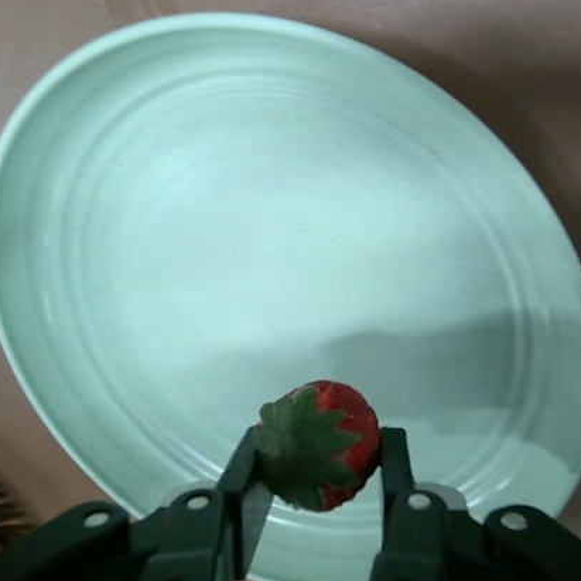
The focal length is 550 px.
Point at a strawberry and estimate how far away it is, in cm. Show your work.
Pixel: (320, 443)
Opposite edges: (317, 382), (317, 511)
Apparent span = 511 - 382 = 129 px
Physical span ≈ 3.2 cm
Distance from the camera = focal length · physical span / apparent span = 550 · 3.2 / 129 = 13.6 cm
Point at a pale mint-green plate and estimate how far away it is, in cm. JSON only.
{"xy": [255, 190], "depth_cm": 16.7}
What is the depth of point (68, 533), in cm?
10.4
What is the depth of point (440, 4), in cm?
13.7
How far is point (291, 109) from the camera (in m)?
0.152
